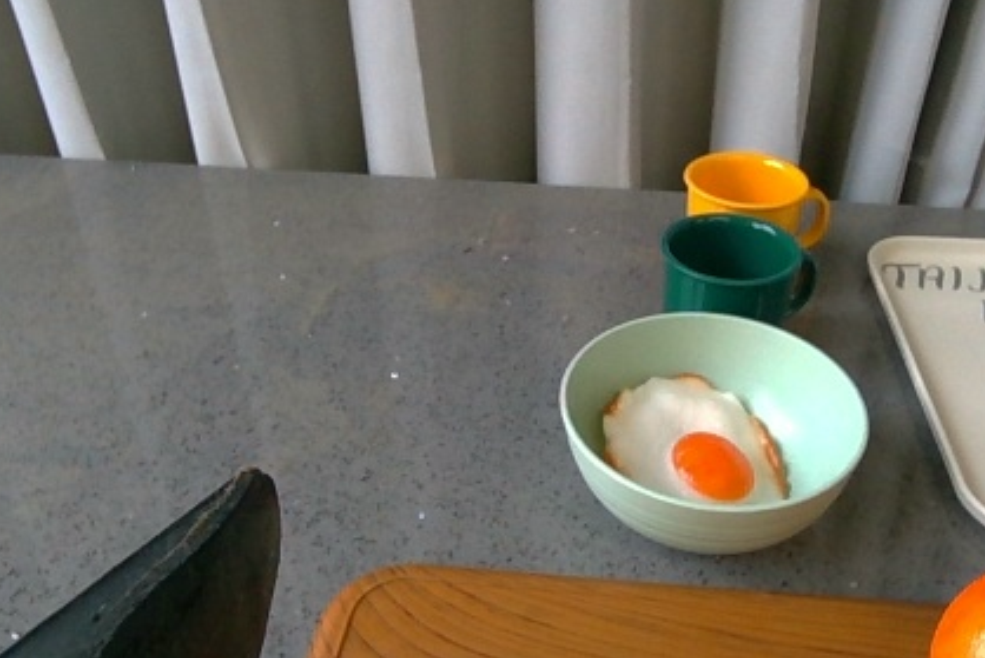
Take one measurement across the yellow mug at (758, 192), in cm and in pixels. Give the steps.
Actual size ≈ 9.6 cm
Opposite edges: (684, 170), (831, 214)
Size in the image = √((831 − 684)² + (214 − 170)²) = 153 px
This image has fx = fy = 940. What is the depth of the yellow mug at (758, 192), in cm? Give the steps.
Depth = focal length × actual size ÷ size in the image = 940 × 9.6 ÷ 153 = 59.0 cm
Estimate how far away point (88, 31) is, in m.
0.681
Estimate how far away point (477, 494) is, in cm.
43.2
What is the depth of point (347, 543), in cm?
40.4
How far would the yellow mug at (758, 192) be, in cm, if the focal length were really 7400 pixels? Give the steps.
Depth = focal length × actual size ÷ size in the image = 7400 × 9.6 ÷ 153 = 464.3 cm
